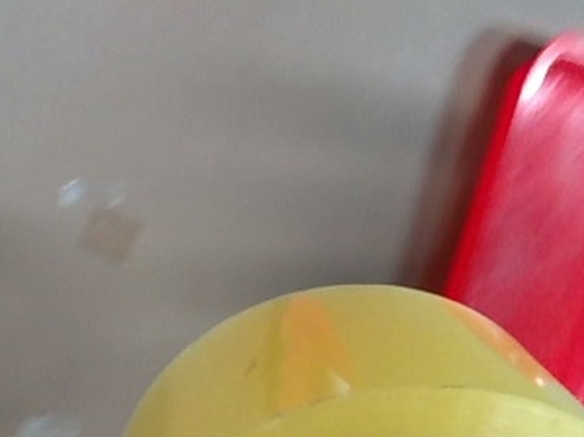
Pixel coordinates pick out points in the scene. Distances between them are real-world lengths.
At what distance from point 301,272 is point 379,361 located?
36.6 centimetres

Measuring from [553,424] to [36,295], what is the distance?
30.4 cm

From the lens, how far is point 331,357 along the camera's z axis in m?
0.126

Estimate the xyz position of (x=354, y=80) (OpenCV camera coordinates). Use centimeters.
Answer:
(3.5, -8.1, 47.4)

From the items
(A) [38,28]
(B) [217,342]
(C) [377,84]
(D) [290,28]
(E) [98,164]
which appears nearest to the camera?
(B) [217,342]

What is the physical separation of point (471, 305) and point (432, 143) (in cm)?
15.1

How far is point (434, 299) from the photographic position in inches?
6.12

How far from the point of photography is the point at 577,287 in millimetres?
715

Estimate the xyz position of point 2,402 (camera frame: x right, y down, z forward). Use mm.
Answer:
(-151, 96, 374)

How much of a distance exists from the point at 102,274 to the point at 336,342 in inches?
11.18

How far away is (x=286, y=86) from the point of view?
0.441m

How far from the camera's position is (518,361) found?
13.6cm

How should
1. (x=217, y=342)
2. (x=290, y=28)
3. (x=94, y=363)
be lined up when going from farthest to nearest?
(x=290, y=28), (x=94, y=363), (x=217, y=342)

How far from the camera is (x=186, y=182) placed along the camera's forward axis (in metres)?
0.414

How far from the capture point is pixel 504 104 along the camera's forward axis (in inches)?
22.24

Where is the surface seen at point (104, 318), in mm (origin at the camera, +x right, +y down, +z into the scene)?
(-102, 55, 402)

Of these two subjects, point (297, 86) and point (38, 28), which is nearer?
point (38, 28)

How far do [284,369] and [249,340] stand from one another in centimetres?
1.8

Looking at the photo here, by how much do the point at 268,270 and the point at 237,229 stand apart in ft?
0.130

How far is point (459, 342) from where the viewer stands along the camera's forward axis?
134 mm

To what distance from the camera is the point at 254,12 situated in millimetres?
414

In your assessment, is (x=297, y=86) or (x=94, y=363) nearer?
(x=94, y=363)

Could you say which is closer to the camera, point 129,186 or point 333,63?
point 129,186
